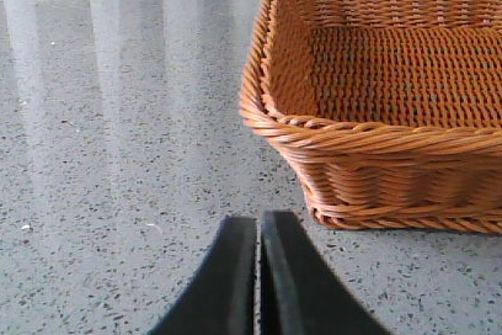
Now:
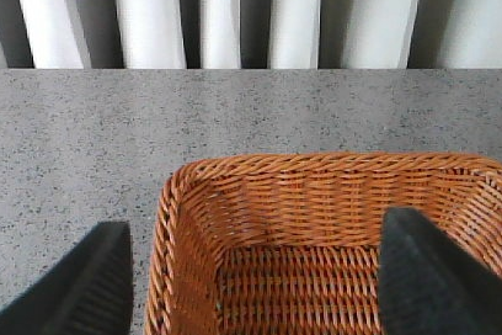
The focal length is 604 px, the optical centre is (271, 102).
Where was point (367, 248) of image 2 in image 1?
[424, 29]
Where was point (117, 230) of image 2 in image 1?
on the gripper
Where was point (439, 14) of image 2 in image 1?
out of view
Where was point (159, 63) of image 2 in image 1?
out of view
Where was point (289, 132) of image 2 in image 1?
hidden
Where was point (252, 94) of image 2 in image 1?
out of view
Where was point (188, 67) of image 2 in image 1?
out of view
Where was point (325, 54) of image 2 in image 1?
out of view
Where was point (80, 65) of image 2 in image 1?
out of view
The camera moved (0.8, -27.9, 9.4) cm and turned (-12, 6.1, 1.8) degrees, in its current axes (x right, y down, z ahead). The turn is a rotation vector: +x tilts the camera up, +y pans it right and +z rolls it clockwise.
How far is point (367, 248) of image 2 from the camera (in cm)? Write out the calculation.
In image 1: (424, 29)
Lens distortion: small
With the camera's turn undone = (424, 29) rotated by (12, -6.1, -1.8) degrees = (358, -106)
Shift in y = -106 - 248 = -354 px
Pixels from centre = -106 - 102 = -208 px
Depth = (focal length · move down - pixels from centre · move ahead) / shift = (604 · (-27.9) - (-208) · 9.4) / (-354) = (-16851.6 - (-1955.2)) / (-354) = -14896.4 / (-354) = 42.1 cm
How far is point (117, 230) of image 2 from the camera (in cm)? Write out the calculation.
In image 1: it moves with the camera, so can't triangulate
Estimated depth ≈ 10.3 cm
